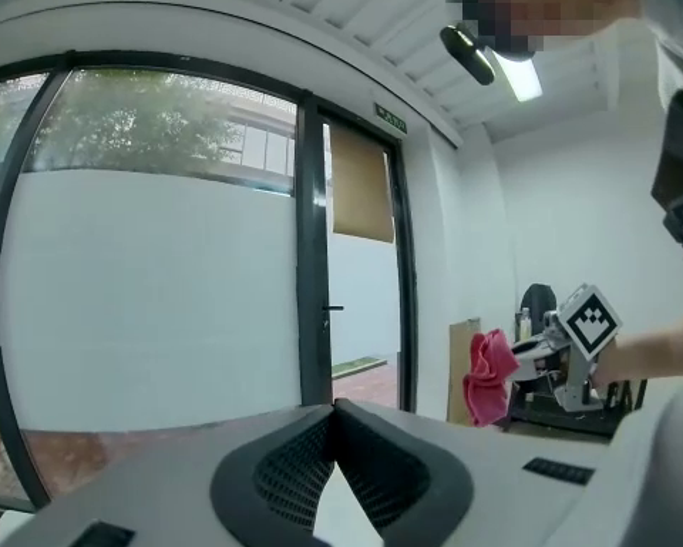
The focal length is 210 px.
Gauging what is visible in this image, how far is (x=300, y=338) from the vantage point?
1082 mm

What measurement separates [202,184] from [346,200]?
0.863 meters

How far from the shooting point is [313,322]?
1096 mm

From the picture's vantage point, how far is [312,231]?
117.4 cm

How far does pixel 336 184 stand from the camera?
4.513 feet

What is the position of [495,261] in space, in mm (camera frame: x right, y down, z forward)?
(1336, -134, 1659)

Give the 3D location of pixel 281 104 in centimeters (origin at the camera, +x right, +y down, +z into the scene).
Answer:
(-38.9, -115.7, 124.9)

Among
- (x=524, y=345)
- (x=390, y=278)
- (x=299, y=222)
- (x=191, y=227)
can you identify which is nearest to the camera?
(x=524, y=345)

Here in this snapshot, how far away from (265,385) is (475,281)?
1.838 m

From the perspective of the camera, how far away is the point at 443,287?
57.77 inches

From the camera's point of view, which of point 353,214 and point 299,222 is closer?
point 299,222

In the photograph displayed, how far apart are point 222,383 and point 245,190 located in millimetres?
976

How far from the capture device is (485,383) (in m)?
0.229

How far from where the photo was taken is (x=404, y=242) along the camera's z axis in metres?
1.661

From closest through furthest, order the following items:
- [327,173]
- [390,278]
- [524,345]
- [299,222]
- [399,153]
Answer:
1. [524,345]
2. [299,222]
3. [327,173]
4. [390,278]
5. [399,153]

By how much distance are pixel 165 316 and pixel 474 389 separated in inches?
41.90

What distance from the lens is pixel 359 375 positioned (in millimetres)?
1282

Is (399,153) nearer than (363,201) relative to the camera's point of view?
No

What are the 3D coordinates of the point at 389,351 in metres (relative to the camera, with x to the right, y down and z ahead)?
(0.348, 0.552, 1.455)

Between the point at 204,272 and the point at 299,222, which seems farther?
the point at 299,222

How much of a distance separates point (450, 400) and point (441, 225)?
1.271 metres

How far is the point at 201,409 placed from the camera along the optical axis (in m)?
0.746

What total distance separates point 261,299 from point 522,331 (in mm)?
1728
